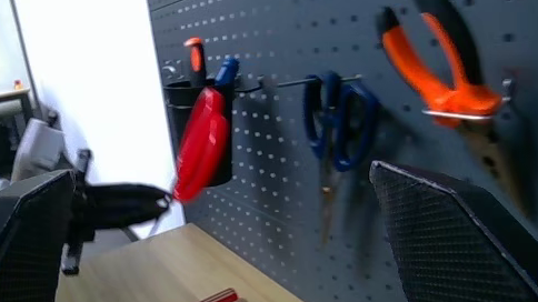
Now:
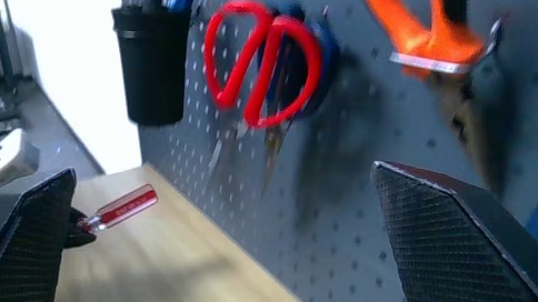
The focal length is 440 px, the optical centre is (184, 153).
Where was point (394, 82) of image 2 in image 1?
[428, 131]
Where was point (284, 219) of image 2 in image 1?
[336, 263]
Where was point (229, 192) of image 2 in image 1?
[278, 243]
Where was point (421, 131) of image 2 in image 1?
[458, 171]
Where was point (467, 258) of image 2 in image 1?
on the gripper
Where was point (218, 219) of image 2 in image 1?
[268, 270]
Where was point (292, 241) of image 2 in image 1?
[347, 283]
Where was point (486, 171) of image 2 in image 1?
[519, 201]
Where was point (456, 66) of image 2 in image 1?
[480, 114]
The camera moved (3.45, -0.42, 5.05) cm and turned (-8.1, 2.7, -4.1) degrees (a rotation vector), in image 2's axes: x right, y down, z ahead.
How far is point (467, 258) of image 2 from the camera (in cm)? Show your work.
Same point in image 1: it moves with the camera, so can't triangulate
Estimated depth: about 7.1 cm
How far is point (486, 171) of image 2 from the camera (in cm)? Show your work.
Same point in image 1: (519, 201)
Lens distortion: too large to triangulate
Estimated depth: about 22.7 cm
